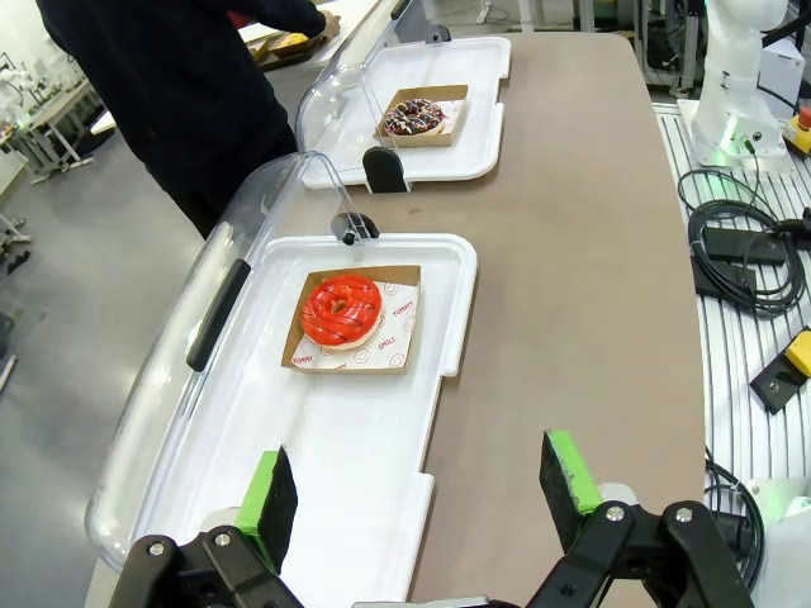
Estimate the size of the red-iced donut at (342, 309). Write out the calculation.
True size ≈ 8.7 cm
Edges: (302, 312), (379, 312)
Size in the image = 379 - 302 = 77 px
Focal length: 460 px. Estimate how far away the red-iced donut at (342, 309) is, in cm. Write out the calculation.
Depth = focal length · true size / size in the image = 460 · 8.7 / 77 = 52.0 cm
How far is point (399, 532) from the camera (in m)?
0.37
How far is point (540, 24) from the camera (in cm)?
256.8
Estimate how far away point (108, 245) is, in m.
2.53
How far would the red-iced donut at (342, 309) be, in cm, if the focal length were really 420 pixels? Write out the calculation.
Depth = focal length · true size / size in the image = 420 · 8.7 / 77 = 47.5 cm
